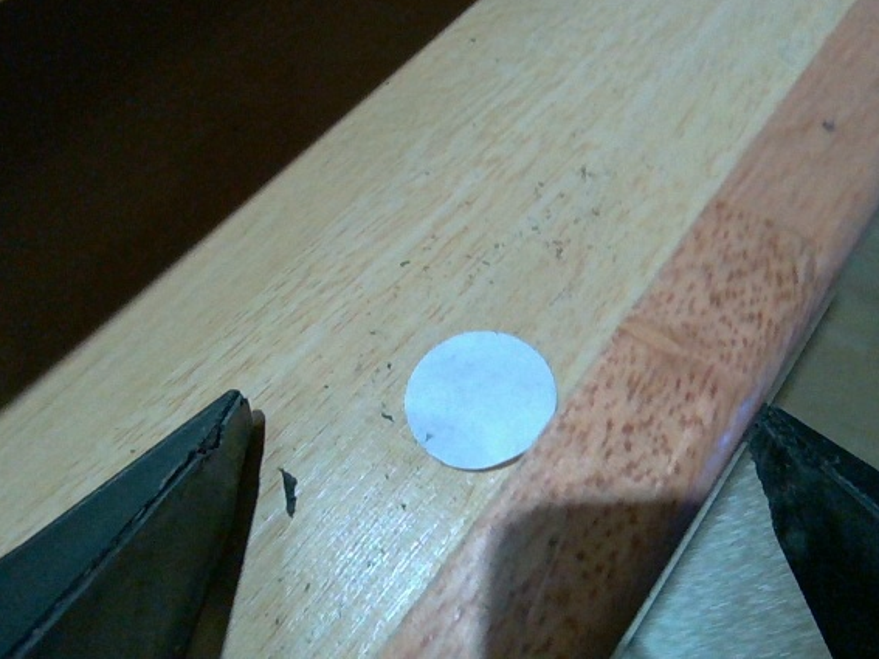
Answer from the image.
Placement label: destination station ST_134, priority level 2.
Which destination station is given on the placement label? The destination station is ST_134.
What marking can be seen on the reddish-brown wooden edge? The reddish-brown wood is marked with many small, darker brown flecks.
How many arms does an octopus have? Eight arms.
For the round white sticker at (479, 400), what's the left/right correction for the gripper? Left 0.3 cm.
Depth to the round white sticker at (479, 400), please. About 10.2 cm.
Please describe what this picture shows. The picture shows a close-up of a pale wooden surface with a reddish-brown edge, on which a round white piece rests among small dark specks, with dark gripper fingers on either side.
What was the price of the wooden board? The photo cannot show that.
